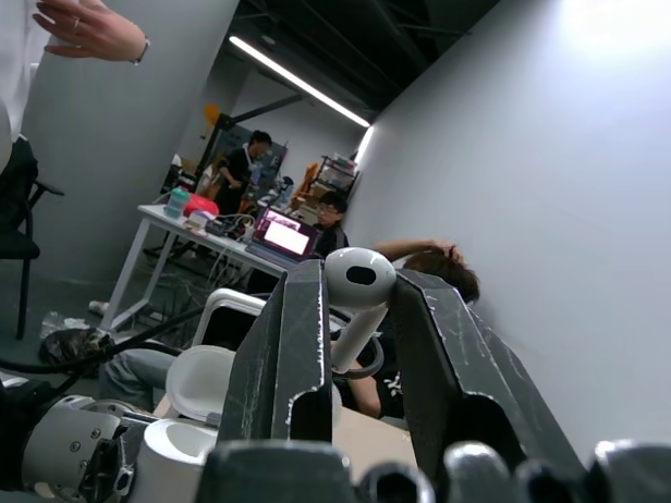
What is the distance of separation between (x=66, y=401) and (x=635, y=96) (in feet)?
4.701

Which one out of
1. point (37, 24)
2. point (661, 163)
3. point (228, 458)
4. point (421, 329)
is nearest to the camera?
point (228, 458)

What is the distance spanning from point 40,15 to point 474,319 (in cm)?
70.7

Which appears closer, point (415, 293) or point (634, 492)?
point (634, 492)

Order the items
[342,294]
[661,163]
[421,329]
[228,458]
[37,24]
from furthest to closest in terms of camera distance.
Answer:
1. [661,163]
2. [37,24]
3. [342,294]
4. [421,329]
5. [228,458]

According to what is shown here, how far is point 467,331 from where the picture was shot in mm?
70

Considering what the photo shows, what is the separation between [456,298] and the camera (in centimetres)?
7.9

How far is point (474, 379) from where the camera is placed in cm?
6.2

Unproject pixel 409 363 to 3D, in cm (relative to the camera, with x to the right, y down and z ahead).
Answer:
(1.4, 2.1, 8.2)

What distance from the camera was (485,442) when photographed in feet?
0.203

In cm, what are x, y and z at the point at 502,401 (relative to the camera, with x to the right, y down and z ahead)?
(2.3, 2.1, 6.0)

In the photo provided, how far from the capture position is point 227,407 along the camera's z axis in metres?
0.060

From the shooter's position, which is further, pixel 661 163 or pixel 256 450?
pixel 661 163

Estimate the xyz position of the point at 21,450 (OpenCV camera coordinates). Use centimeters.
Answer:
(-17.4, 11.0, 23.3)

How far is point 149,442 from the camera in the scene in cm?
20.2

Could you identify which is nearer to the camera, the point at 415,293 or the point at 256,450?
the point at 256,450

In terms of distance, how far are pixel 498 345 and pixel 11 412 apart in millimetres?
282

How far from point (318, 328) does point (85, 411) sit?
243 millimetres

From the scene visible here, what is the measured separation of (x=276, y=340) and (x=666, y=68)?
1439 mm

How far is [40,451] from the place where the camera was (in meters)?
0.232

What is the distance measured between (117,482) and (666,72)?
56.22 inches

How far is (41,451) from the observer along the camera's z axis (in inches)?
9.14

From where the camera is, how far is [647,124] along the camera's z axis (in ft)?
3.564
